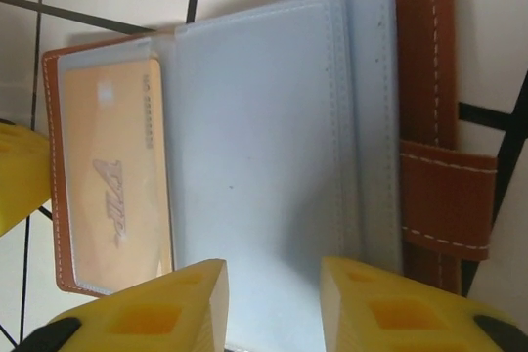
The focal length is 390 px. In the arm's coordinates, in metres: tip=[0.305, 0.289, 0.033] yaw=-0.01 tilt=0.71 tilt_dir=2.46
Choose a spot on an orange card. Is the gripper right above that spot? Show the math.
Orange card: at (115, 165)
Where the gripper would land: (291, 267)
Offset right in the image ≈ -0.073 m
Offset up in the image ≈ 0.022 m
Image right, in the arm's axes = (cos(yaw), sin(yaw)) = (cos(-0.01), sin(-0.01)) = (1.000, -0.010)
Image up, in the arm's axes = (-sin(yaw), cos(yaw)) = (0.010, 1.000)
Move = offset right × image right + offset up × image up = -0.073 × (1.000, -0.010) + 0.022 × (0.010, 1.000) = (-0.073, 0.023) m
Goal = tip + move = (0.305, 0.289) + (-0.073, 0.023) = (0.232, 0.312) m
Length of the move = √((-0.073)² + 0.023²) = 0.077 m
Lined up (within 0.02 m)? 0.077 ≥ 0.02, so no
